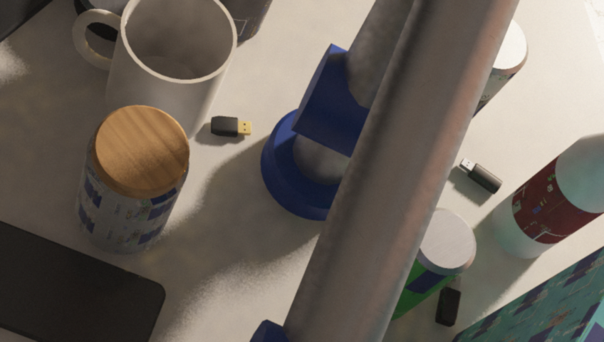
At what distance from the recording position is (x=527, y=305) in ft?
2.26

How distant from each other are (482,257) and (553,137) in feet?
0.52

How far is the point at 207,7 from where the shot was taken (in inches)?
30.41

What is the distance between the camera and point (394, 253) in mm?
540

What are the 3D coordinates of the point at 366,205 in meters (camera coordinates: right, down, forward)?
(0.036, 0.019, 0.539)

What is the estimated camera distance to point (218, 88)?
0.78 meters

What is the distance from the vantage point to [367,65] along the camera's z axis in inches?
27.35

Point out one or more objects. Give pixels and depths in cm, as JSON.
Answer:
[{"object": "jar", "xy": [131, 179], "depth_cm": 66.3}]

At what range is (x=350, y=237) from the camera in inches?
21.23

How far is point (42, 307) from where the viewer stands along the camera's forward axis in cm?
73.2

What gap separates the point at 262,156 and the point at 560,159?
0.815ft

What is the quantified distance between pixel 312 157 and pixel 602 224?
0.32 m

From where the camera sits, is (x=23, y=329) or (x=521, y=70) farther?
(x=521, y=70)

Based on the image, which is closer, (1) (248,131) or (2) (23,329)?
(2) (23,329)

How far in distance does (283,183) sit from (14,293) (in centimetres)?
23.0

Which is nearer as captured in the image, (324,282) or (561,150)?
(324,282)

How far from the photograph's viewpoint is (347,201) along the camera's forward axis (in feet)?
1.79

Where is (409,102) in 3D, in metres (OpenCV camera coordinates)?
(0.060, -0.038, 0.538)
